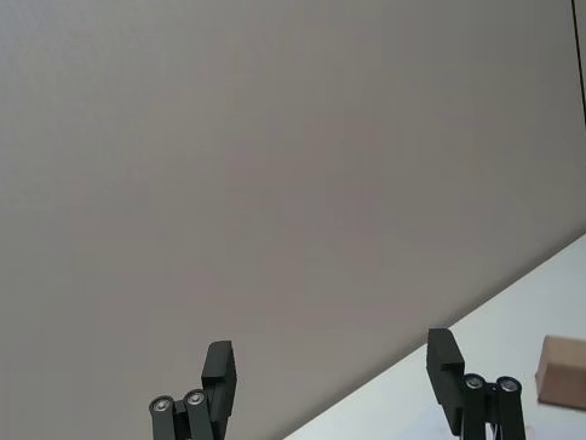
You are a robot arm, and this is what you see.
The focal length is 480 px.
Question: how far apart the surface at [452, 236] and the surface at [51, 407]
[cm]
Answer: Approximately 33.9cm

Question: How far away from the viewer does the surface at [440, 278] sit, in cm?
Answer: Approximately 43.8cm

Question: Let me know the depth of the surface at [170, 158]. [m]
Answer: Approximately 0.310m

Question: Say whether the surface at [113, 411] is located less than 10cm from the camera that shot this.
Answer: No

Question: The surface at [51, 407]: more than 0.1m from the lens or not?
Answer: Yes

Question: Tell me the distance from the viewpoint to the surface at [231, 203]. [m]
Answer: Approximately 0.335m

